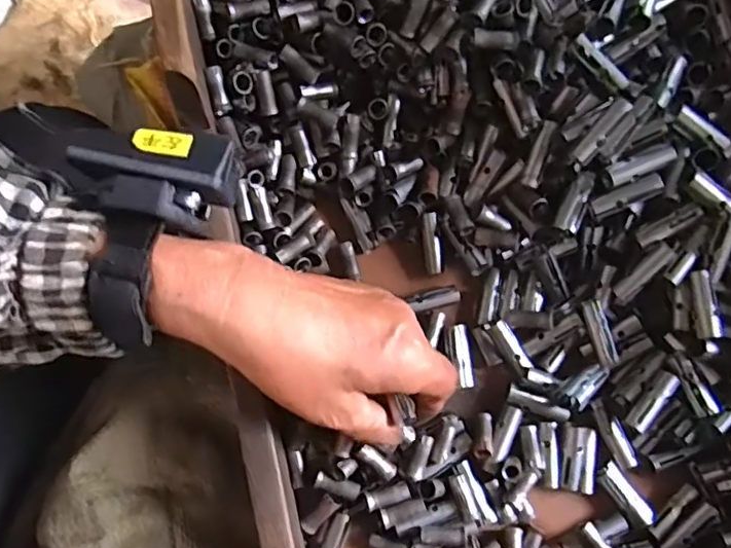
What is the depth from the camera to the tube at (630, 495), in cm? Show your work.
Edge pixels: (603, 465), (653, 527)
Real size across the view ≈ 4.5 cm
Size in pixels = sqrt((653 - 603)^2 + (527 - 465)^2) = 80 px
Focal length ≈ 600 px
Distance from the camera = focal length * real size / size in pixels = 600 * 4.5 / 80 = 33.8 cm
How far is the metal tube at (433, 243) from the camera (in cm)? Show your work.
Edge pixels: (428, 212), (434, 275)
Real size across the view ≈ 3.9 cm
Size in pixels = sqrt((434 - 428)^2 + (275 - 212)^2) = 63 px
Distance from the camera = focal length * real size / size in pixels = 600 * 3.9 / 63 = 37.1 cm
